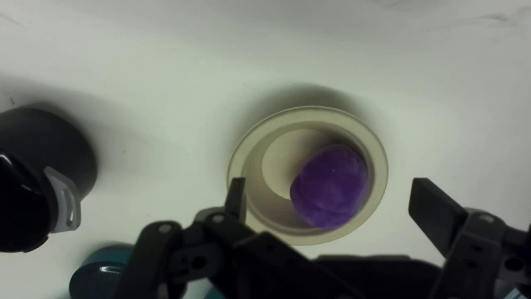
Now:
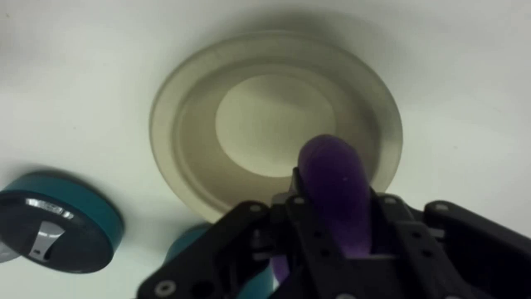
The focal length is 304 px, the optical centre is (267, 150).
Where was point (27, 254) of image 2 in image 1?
out of view
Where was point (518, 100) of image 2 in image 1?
hidden
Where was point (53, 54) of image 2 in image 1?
[147, 173]
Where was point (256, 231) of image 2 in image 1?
on the gripper
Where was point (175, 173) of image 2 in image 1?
hidden
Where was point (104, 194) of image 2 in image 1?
hidden
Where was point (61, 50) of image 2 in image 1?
[153, 171]
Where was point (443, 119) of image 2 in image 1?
[382, 203]
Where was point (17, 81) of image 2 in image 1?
[117, 188]
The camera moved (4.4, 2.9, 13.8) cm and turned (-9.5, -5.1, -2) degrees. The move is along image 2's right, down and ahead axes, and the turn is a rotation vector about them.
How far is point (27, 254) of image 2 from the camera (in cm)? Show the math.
Same point in image 1: out of view, so can't triangulate
Estimated depth ≈ 27.9 cm
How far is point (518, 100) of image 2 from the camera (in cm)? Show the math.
Same point in image 1: hidden, so can't triangulate
Estimated depth ≈ 19.5 cm
